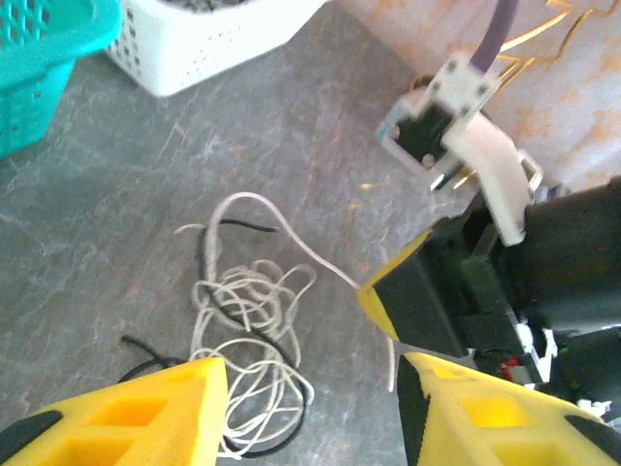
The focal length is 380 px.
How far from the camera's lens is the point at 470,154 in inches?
5.95

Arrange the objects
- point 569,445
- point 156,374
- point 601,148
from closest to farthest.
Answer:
point 569,445 → point 156,374 → point 601,148

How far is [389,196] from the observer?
388mm

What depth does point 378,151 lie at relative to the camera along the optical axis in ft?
1.36

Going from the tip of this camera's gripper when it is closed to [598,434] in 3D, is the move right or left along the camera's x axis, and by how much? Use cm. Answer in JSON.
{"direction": "right", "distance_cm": 4.3}

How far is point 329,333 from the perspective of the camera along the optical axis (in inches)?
11.22

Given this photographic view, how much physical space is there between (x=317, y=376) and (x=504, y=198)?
6.91 inches

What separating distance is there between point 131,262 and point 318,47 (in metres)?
0.35

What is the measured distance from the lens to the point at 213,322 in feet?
0.82

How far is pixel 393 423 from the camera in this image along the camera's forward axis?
10.79 inches

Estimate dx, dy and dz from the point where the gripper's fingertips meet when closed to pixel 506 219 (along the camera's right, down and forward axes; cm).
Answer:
(7.9, -4.0, 5.8)

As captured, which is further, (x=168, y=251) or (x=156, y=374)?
(x=168, y=251)

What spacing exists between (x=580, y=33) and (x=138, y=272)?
1.881 ft

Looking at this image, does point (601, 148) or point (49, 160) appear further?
point (601, 148)

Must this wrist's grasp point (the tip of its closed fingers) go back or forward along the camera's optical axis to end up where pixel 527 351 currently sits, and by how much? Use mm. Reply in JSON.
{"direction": "forward", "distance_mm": 49}

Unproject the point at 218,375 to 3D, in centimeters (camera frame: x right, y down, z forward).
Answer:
(-2.0, 3.3, 8.8)

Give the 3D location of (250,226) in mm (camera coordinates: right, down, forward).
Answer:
(-43, -6, 297)

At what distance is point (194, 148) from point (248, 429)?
0.691 feet

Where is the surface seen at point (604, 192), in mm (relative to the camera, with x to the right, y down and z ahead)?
(114, -16, 145)

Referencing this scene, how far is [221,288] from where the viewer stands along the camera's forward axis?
26.3 cm

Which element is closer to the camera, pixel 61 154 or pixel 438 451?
pixel 438 451

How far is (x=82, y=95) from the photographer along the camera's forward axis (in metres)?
0.28

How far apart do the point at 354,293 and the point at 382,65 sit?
342 mm

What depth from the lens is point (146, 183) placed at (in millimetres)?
275

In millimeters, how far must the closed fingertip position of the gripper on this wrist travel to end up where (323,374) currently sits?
186

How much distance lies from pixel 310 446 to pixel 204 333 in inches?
3.87

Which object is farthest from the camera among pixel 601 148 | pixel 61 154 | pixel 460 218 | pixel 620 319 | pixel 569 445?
pixel 601 148
